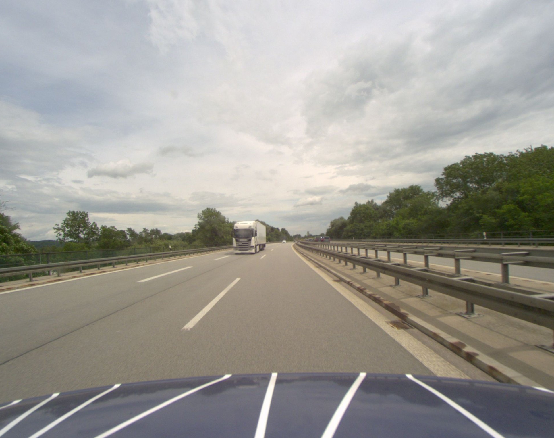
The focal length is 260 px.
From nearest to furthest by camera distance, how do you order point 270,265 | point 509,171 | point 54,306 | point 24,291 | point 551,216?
point 54,306
point 24,291
point 270,265
point 551,216
point 509,171

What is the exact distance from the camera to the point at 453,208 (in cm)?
5067

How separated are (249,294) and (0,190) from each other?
33.7m

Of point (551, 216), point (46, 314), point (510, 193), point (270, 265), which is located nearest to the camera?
point (46, 314)

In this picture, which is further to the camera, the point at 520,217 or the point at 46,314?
the point at 520,217

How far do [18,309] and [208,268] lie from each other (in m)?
9.87

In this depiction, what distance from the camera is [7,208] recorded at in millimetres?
27223

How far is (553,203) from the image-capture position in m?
35.5

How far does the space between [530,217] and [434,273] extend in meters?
39.1

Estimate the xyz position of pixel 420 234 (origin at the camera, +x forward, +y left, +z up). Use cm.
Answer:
(5970, -3248, -387)

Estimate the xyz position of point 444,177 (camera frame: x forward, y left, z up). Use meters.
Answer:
(56.02, -34.92, 8.32)

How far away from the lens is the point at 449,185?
53.1 m

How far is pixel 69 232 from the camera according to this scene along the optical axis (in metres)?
56.7

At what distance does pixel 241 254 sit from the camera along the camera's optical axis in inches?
1175

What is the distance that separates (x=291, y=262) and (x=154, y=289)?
10.1 meters

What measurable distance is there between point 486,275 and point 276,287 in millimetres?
6214

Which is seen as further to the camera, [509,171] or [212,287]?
[509,171]

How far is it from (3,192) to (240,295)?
33281 millimetres

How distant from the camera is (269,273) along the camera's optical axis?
502 inches

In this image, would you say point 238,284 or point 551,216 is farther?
point 551,216

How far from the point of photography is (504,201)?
36.7 metres

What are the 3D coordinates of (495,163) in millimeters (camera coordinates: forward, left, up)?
(48145, -38875, 9731)

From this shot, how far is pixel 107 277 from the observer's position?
486 inches
